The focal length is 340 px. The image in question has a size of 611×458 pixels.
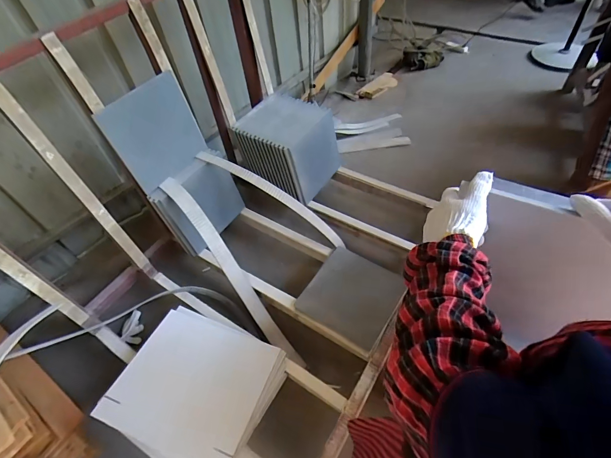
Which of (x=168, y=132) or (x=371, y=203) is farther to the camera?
(x=371, y=203)

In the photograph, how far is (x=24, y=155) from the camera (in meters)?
1.319

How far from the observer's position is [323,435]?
3.596 feet

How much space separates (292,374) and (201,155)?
868 mm

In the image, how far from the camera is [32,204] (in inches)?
54.74

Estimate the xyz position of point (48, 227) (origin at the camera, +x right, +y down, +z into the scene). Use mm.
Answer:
(-1106, -5, 1465)

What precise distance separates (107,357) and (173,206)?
2.028 ft

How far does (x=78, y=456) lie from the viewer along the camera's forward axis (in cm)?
105.0

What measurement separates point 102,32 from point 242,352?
4.452ft

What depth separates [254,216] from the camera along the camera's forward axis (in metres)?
1.521

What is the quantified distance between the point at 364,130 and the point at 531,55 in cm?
130.2

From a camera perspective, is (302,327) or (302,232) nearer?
(302,327)

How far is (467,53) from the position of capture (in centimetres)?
245.3

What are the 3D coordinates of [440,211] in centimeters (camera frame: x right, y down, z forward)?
(19.0, -2.5, 48.1)

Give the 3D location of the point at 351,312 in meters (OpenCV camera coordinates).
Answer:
(0.158, 0.289, 1.172)

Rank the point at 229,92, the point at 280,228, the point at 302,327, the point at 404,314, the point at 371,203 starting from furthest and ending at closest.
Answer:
the point at 229,92 > the point at 371,203 > the point at 280,228 > the point at 302,327 > the point at 404,314

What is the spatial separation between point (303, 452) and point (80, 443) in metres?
0.704

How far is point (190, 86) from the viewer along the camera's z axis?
1.677 metres

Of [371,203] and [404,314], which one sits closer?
[404,314]

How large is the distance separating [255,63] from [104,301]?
1.233 m

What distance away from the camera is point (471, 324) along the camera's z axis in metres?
0.312

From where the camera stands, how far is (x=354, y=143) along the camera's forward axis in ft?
6.500

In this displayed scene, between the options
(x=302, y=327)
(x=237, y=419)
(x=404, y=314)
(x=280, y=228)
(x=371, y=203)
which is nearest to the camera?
(x=404, y=314)
